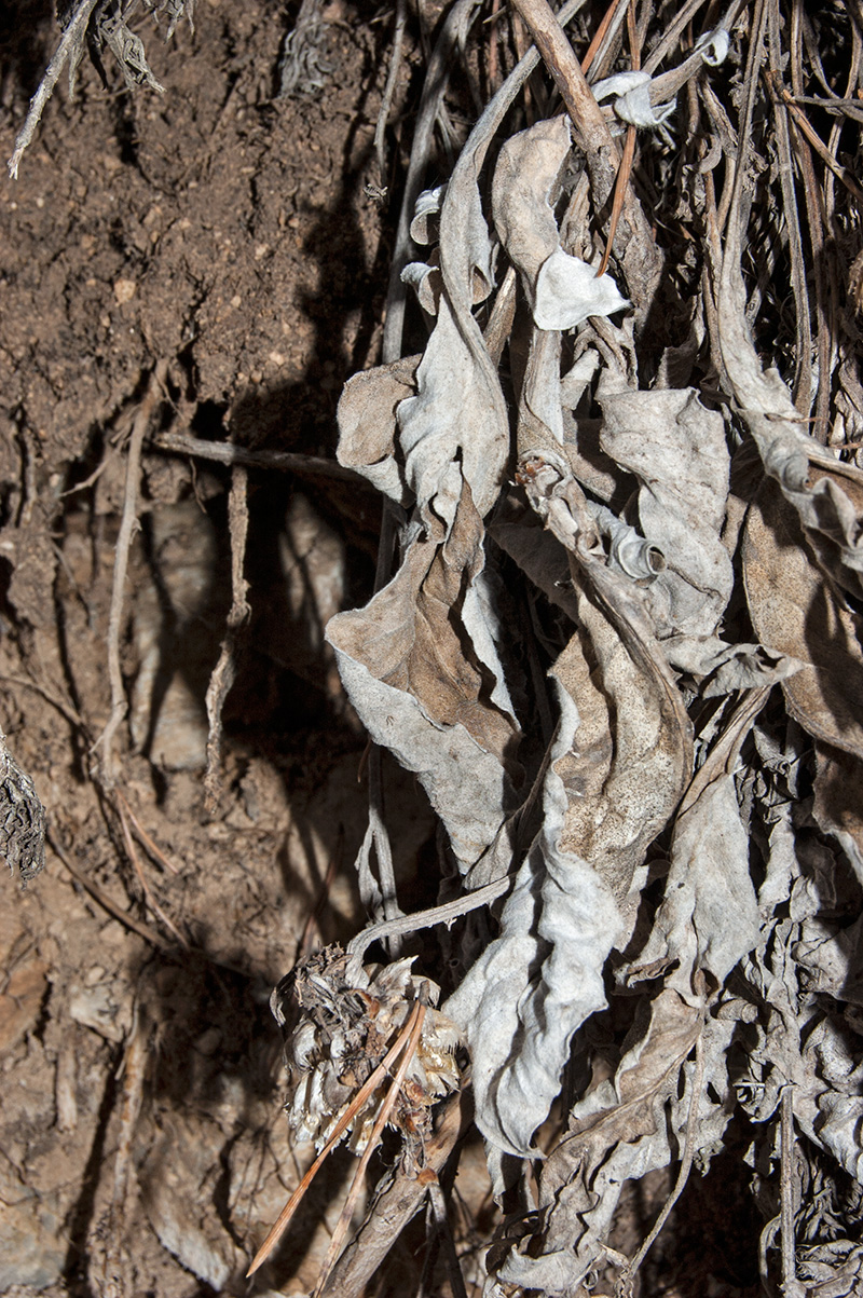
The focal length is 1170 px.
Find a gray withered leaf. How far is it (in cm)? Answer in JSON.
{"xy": [676, 493], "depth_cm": 24.0}
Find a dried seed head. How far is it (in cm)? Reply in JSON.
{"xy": [357, 1042], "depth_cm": 24.4}
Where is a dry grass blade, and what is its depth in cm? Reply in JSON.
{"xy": [332, 1143], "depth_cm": 23.9}
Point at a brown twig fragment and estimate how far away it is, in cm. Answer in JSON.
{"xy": [230, 637], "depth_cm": 33.3}
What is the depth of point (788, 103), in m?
0.264
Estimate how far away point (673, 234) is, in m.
0.274
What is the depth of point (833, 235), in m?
0.262
